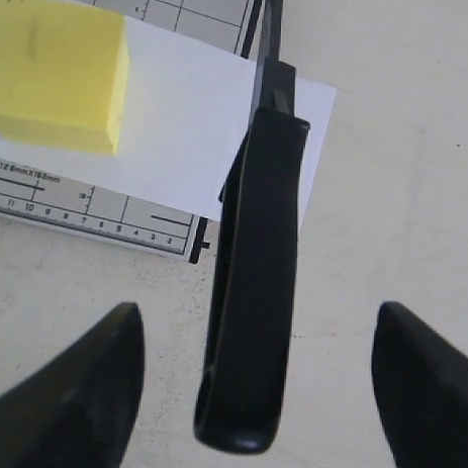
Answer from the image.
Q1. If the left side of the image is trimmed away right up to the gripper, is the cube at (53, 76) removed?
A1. Yes.

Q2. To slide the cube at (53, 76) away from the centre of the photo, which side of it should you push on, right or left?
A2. Right.

